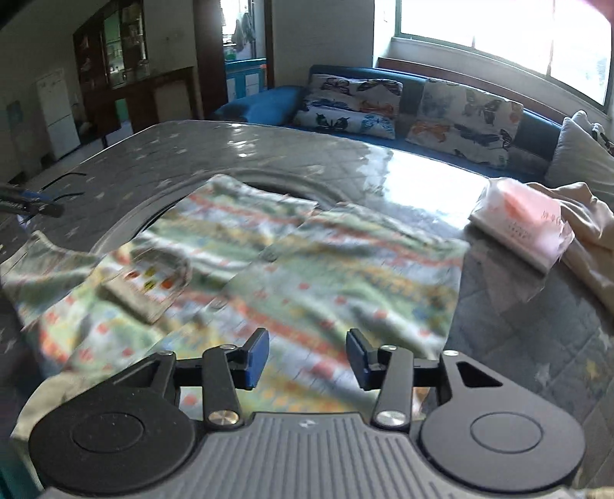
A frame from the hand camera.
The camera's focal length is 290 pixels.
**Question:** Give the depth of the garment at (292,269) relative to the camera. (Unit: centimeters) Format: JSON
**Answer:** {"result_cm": 24.9}

